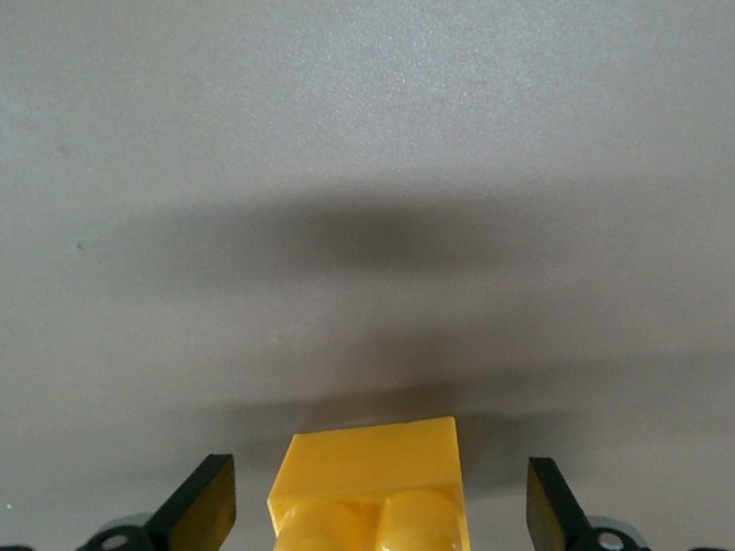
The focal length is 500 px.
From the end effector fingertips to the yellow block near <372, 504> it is 0.012 m.
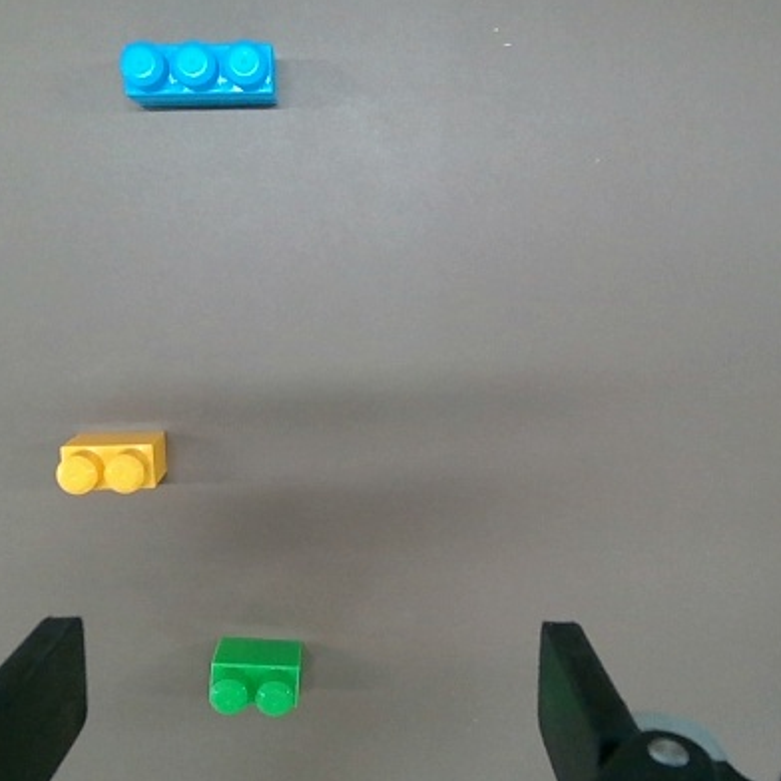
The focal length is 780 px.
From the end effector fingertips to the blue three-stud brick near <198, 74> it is 0.403 m.
